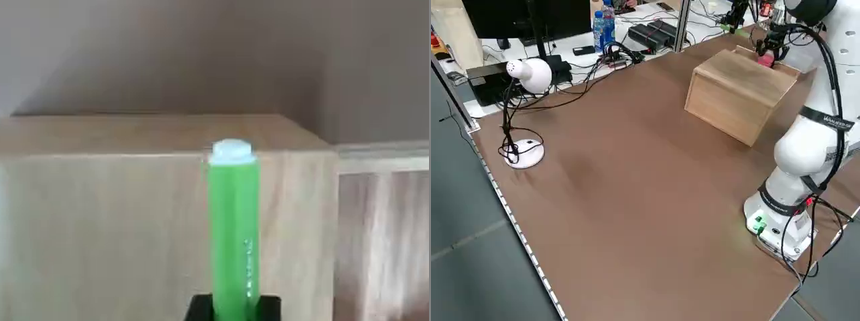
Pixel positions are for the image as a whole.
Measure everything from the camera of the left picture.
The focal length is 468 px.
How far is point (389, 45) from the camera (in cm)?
44.4
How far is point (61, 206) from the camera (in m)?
0.25
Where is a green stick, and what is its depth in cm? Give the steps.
Pixel: (234, 271)
Endpoints: (211, 295), (257, 295)
Size in the image = 257 - 211 = 46 px
Actual size ≈ 1.5 cm
Distance = focal length * actual size / size in the image = 468 * 1.5 / 46 = 15.3 cm
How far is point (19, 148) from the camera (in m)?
0.26
